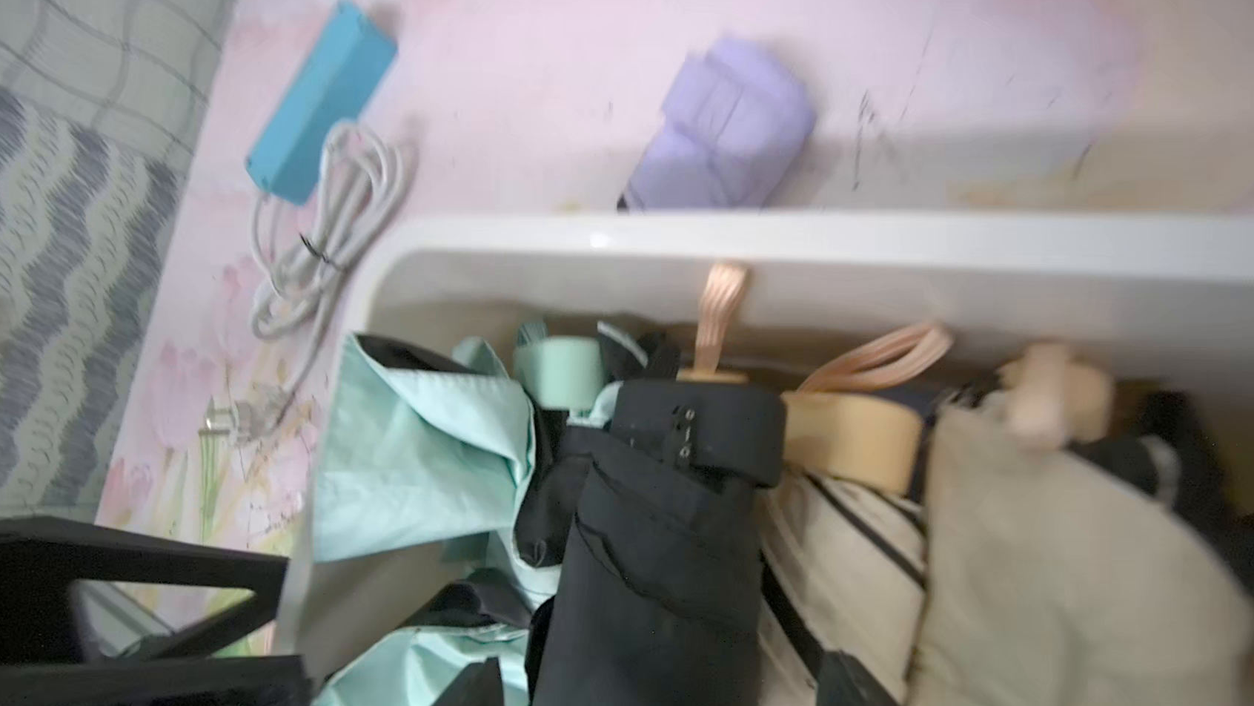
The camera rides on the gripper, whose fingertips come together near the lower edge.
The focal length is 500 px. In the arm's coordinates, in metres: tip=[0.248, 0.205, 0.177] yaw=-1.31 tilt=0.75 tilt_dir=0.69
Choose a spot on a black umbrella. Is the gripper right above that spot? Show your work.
Black umbrella: at (642, 622)
Spot straight below the gripper: (681, 664)
Offset right in the image ≈ -0.008 m
Offset up in the image ≈ 0.008 m
Image right, in the arm's axes = (cos(yaw), sin(yaw)) = (cos(-1.31), sin(-1.31)) = (0.258, -0.966)
Image up, in the arm's axes = (-sin(yaw), cos(yaw)) = (0.966, 0.258)
Move = offset right · image right + offset up · image up = -0.008 · (0.258, -0.966) + 0.008 · (0.966, 0.258) = (0.006, 0.010) m
New position = tip + move = (0.248, 0.205) + (0.006, 0.010) = (0.254, 0.215) m
Distance to move = √(0.006² + 0.010²) = 0.012 m
Lined up (within 0.02 m)? 0.012 < 0.02, so yes
